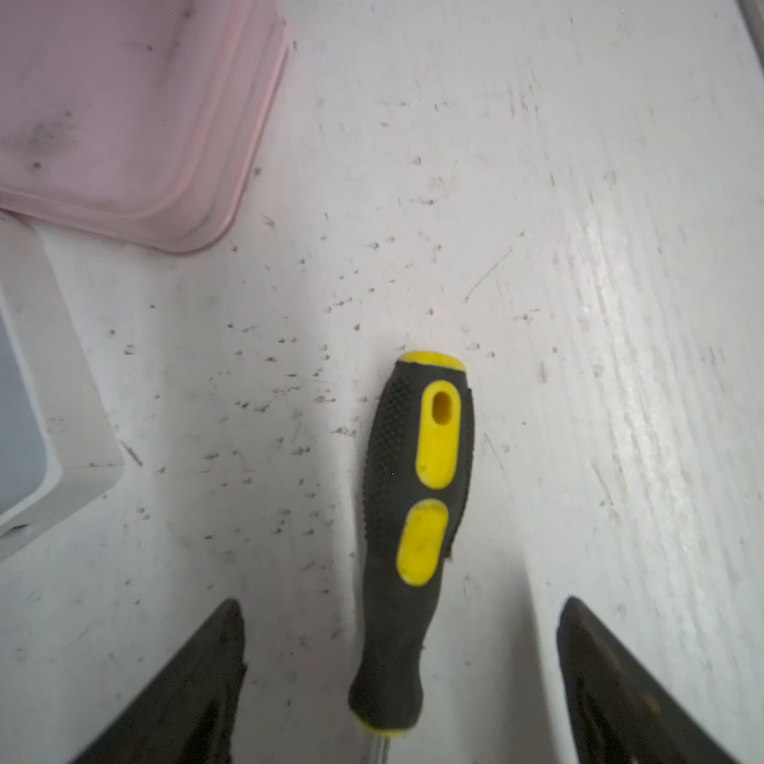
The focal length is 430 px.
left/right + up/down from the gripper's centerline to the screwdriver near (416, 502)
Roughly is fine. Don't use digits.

Zero centimetres right, then two centimetres up.

